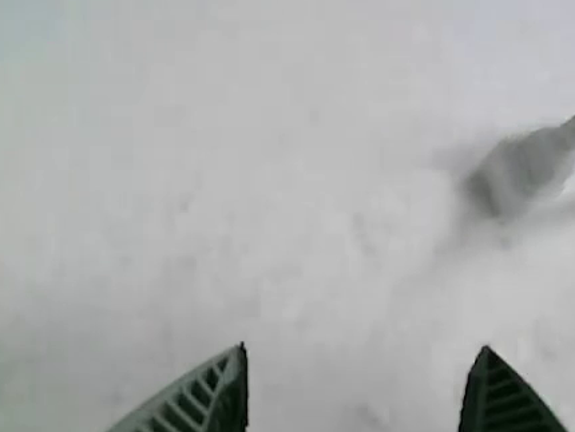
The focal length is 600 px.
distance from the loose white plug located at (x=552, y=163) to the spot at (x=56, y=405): 19.6 centimetres.
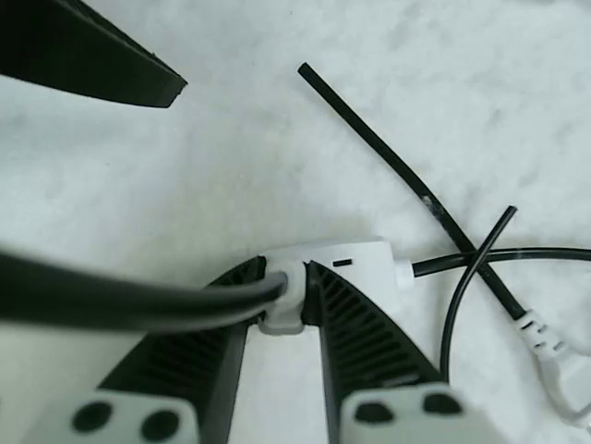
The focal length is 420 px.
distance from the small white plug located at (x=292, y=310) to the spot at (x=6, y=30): 9.7 centimetres.
